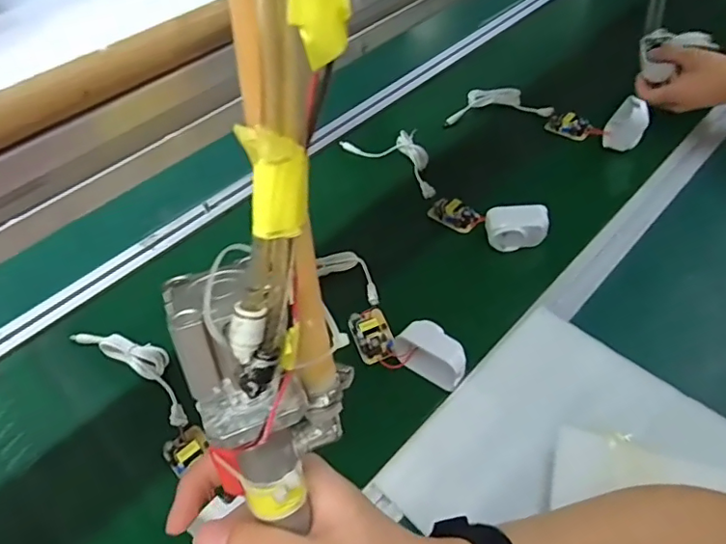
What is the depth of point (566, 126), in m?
0.78
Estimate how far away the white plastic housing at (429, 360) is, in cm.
52.0
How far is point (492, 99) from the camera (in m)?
0.82
